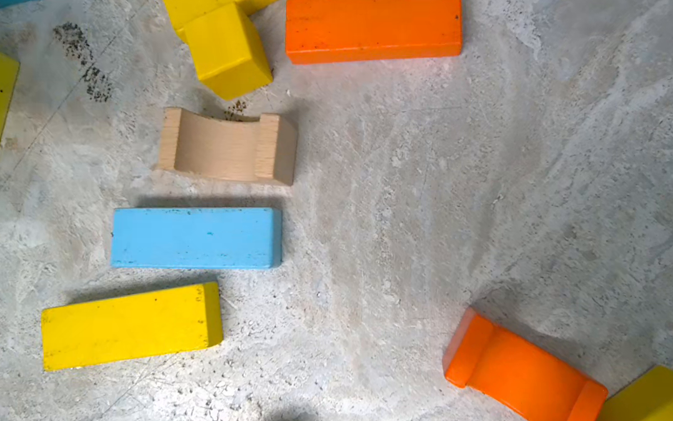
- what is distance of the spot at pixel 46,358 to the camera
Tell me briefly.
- Approximately 223 mm.
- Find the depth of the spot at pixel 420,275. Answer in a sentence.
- It's roughly 210 mm from the lens.
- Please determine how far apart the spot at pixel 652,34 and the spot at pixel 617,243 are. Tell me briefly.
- About 100 mm, straight-line.
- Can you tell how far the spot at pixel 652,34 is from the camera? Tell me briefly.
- Around 204 mm.
